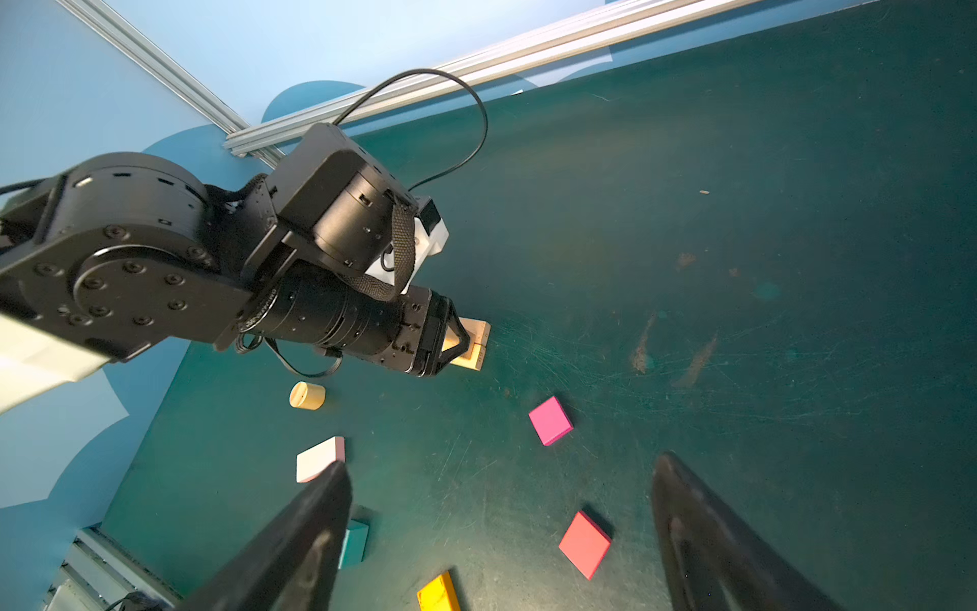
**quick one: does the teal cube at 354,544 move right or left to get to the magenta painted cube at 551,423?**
right

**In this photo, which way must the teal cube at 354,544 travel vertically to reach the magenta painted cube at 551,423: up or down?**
up

